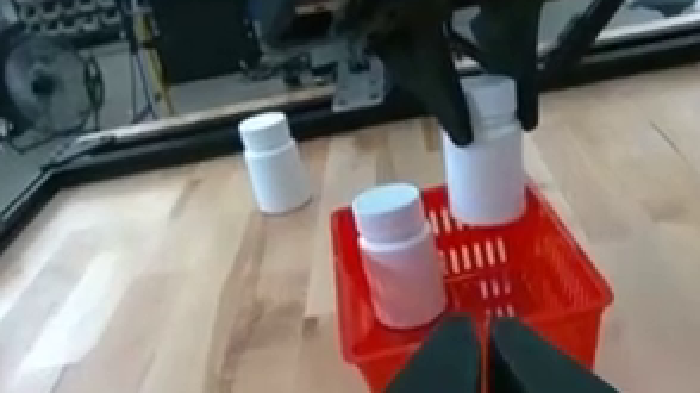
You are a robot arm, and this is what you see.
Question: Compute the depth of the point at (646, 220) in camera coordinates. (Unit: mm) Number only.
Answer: 465

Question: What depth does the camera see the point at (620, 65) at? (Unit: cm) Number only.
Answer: 71.6

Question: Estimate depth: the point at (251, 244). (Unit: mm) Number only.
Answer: 565

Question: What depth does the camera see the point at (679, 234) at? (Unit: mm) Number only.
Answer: 427

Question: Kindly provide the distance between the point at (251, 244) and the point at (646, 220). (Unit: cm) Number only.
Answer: 27.4

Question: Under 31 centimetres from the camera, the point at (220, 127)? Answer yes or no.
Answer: no

